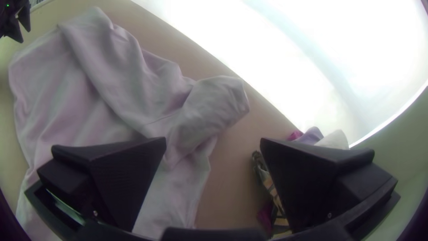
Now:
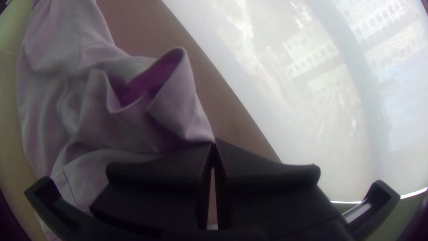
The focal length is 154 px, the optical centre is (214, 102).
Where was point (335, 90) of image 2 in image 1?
[298, 68]
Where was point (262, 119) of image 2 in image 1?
[260, 93]
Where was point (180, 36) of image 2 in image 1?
[202, 52]
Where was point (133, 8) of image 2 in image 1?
[165, 36]
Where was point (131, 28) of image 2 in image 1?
[172, 49]
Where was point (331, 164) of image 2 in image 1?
[317, 121]
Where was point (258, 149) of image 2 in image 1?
[266, 106]
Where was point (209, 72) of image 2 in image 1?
[226, 70]
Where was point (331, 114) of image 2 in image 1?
[302, 84]
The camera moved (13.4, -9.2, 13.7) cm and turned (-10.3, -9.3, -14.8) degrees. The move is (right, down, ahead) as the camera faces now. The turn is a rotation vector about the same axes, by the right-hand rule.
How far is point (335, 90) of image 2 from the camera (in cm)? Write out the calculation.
In image 1: (298, 68)
Lens distortion: too large to triangulate
Depth ~ 30.3 cm
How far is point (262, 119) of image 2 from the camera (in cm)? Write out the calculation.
In image 1: (260, 93)
Lens distortion: small
Without the rotation = (260, 93) rotated by (10.3, 9.3, 14.8) degrees = (295, 80)
Shift in y = 80 - 119 = -39 px
Pixels from centre = 80 - 102 = -22 px
Depth = (focal length * move down - pixels from centre * move ahead) / shift = (154 * (-9.2) - (-22) * 13.7) / (-39) = (-1416.8 - (-301.4)) / (-39) = -1115.4 / (-39) = 28.6 cm
